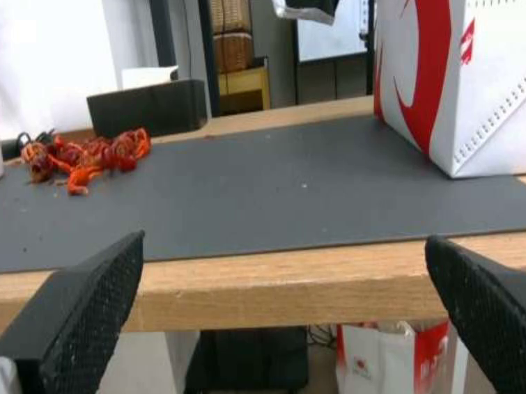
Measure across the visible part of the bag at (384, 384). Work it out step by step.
Physical span ≈ 25.0 cm
Edge pixels: (338, 383), (431, 387)
Span in the image = sqrt((431 - 338)^2 + (387 - 383)^2) = 93 px
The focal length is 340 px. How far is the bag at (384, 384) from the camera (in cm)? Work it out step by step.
Depth = focal length * physical span / span in the image = 340 * 25.0 / 93 = 91.4 cm
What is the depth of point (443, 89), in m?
0.272
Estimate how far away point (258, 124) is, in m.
0.646
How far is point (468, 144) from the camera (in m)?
0.261
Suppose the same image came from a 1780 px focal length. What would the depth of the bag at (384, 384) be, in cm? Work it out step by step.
Depth = focal length * physical span / span in the image = 1780 * 25.0 / 93 = 478.5 cm
